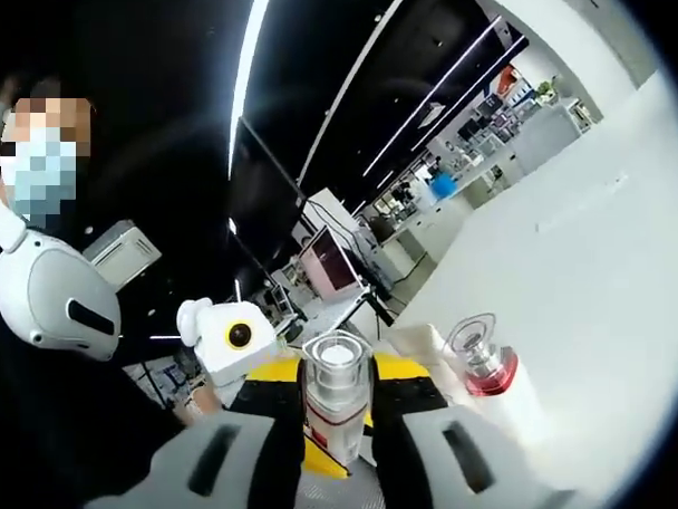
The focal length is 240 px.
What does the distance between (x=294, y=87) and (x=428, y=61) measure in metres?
2.477

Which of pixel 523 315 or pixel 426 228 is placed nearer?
pixel 523 315

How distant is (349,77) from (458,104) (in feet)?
11.845

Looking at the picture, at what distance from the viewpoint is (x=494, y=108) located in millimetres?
3221

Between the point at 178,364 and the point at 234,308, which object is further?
the point at 178,364

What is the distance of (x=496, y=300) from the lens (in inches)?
14.69

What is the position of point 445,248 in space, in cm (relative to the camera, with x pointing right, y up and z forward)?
(140.5, 7.8, 288.1)

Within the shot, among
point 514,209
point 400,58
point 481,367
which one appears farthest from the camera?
point 400,58

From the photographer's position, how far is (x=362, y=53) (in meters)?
1.995

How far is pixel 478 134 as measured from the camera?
12.696 ft

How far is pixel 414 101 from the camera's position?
367.5 centimetres

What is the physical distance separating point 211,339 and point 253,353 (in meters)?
0.040

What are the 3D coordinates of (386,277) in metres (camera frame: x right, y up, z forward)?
(0.829, -0.401, 4.050)

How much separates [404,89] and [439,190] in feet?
6.908

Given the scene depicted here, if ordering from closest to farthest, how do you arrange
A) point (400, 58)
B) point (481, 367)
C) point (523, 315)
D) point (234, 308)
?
point (481, 367) < point (234, 308) < point (523, 315) < point (400, 58)

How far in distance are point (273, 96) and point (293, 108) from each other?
1.310 ft

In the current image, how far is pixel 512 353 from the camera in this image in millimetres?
120

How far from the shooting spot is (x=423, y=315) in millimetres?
584

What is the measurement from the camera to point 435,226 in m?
2.812

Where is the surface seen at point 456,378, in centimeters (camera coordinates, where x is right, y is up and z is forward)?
(8.7, -9.3, 14.1)

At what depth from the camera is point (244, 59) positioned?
119.2 centimetres

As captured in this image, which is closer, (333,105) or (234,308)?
(234,308)

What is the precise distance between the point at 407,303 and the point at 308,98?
2818 millimetres
